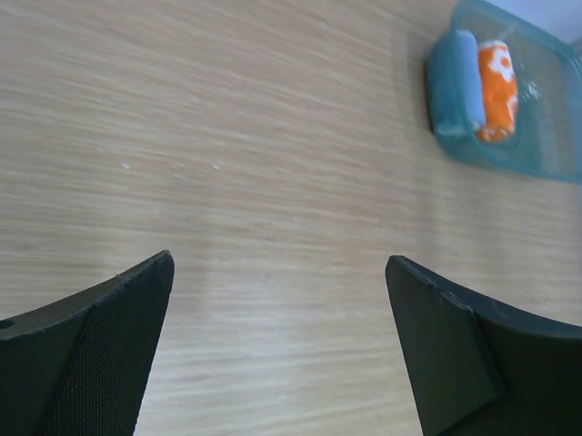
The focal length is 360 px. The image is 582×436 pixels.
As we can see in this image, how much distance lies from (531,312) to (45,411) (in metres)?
0.667

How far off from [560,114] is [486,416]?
33.89 inches

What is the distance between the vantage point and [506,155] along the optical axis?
0.603 metres

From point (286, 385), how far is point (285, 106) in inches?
11.73

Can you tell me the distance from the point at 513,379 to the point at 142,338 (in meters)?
0.104

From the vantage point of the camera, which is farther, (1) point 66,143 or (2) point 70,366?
(1) point 66,143

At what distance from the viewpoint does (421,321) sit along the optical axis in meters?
0.115

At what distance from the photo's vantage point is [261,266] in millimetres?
360

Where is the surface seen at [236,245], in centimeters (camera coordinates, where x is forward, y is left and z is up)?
(35.1, 5.4, -2.5)

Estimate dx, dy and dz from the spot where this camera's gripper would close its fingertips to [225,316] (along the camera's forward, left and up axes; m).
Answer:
(0.185, 0.059, -0.072)

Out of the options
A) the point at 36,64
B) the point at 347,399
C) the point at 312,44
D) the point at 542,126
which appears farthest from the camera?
the point at 542,126

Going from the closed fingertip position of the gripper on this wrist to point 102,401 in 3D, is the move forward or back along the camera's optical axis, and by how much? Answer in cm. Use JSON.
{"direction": "back", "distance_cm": 5.8}

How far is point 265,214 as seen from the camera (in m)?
0.371

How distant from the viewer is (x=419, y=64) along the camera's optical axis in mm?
536

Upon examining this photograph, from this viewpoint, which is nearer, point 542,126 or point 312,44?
point 312,44

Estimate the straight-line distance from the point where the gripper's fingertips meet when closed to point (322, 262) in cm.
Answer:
25.0

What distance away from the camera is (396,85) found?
502 mm

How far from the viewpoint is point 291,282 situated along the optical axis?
1.222 feet

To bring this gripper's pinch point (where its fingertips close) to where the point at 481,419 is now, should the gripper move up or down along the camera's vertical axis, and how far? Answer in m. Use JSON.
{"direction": "down", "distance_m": 0.028}

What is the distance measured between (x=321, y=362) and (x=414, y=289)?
0.928 ft

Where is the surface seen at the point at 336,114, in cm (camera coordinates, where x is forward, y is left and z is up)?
(44.0, -5.6, 13.0)

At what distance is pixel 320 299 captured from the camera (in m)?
0.386

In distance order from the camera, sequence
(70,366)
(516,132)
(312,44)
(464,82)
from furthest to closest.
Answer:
(516,132)
(464,82)
(312,44)
(70,366)

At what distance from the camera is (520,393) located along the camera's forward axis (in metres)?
0.069

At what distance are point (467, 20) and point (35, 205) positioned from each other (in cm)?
65.0

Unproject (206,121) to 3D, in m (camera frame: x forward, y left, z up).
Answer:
(0.358, 0.085, 0.099)
